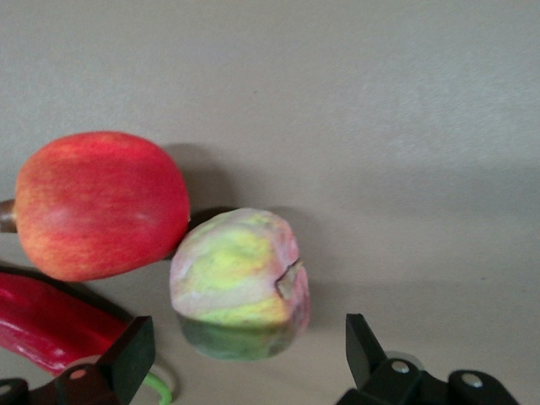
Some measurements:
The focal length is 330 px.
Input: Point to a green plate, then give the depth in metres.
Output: I can't tell, because I don't see any green plate.
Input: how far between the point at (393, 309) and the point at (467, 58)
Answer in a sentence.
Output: The 3D distance between the point at (393, 309) and the point at (467, 58) comes to 0.152 m.
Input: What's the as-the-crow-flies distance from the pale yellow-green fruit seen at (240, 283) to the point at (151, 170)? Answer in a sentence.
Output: A string stretched from the pale yellow-green fruit seen at (240, 283) to the point at (151, 170) would measure 0.064 m.
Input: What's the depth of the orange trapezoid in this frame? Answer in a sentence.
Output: The camera can't see the orange trapezoid from here.
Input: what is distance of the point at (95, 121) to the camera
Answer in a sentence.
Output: From the lens, the point at (95, 121) is about 0.193 m away.
